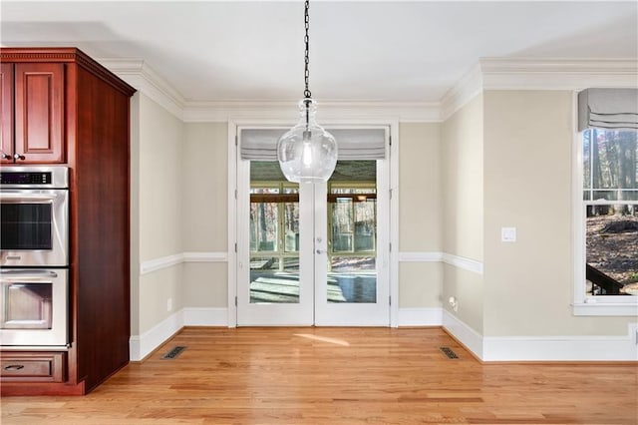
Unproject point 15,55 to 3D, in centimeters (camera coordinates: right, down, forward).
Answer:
(-207, -107, 275)

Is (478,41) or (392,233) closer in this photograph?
(478,41)

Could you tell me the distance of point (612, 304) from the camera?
3451mm

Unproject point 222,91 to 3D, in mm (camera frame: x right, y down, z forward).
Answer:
(-1009, -1271, 4230)

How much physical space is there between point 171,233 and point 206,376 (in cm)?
166

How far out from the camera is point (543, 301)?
3461 millimetres

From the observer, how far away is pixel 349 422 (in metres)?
2.49

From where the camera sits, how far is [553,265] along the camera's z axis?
3.46 meters

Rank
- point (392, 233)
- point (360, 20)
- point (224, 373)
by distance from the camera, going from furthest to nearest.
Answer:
point (392, 233)
point (224, 373)
point (360, 20)

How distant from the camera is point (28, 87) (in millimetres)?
2768

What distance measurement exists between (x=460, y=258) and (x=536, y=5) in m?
2.29

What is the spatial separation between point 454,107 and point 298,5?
2257mm

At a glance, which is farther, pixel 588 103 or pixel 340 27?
pixel 588 103

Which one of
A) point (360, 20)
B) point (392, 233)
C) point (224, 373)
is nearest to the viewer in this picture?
point (360, 20)

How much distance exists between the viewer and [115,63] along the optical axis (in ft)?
11.3

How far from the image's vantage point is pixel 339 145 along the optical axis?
4609 millimetres

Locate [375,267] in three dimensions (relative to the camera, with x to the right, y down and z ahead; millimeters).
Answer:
(652, 640, 4668)

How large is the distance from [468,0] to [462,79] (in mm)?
1380

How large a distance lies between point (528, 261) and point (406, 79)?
1.99m

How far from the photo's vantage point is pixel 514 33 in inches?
115

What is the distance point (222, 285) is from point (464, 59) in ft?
11.1

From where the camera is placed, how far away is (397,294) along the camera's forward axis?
15.1ft

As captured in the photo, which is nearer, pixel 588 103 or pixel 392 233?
pixel 588 103
